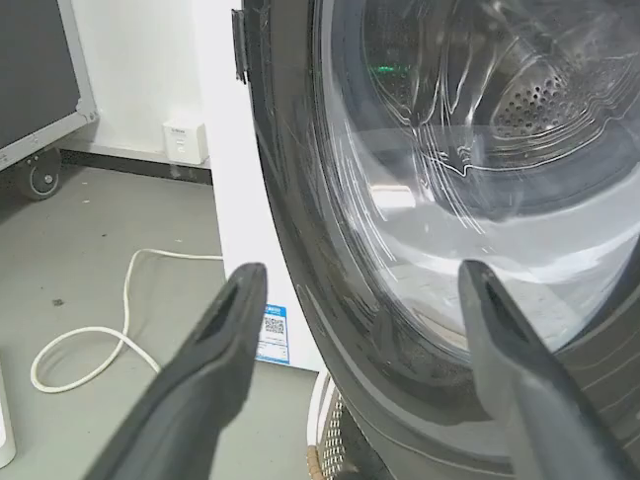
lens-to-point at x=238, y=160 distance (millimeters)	539
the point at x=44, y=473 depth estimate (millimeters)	617
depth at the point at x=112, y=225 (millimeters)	1113
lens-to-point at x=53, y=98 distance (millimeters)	1130
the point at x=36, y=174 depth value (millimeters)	1180
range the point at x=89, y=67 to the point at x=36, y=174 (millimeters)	280
